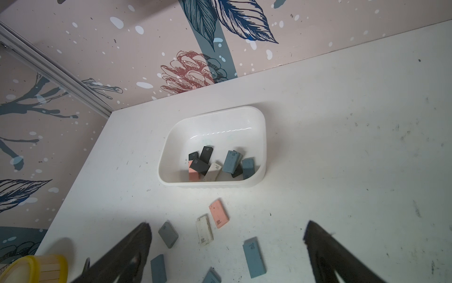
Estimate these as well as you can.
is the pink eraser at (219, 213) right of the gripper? No.
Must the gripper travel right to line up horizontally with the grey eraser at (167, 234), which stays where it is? No.
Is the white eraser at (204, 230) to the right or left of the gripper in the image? Left.
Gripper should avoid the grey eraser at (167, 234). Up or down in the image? Up.
